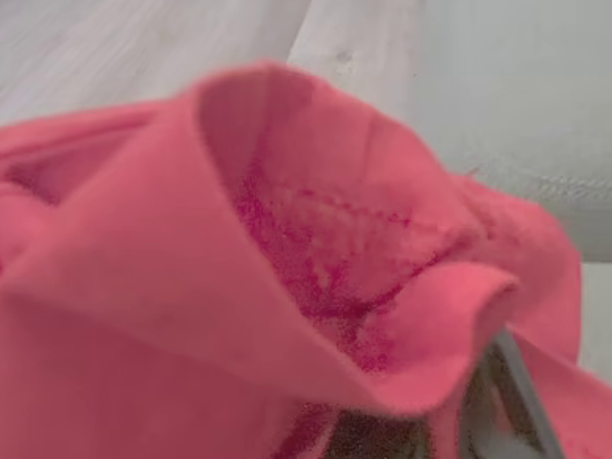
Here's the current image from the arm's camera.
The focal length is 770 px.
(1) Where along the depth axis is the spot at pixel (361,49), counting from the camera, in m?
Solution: Somewhere near 1.495 meters.
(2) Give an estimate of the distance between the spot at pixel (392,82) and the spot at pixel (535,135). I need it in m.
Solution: Somewhere around 0.876 meters.
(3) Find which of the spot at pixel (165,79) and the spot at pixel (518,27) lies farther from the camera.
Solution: It's the spot at pixel (165,79).
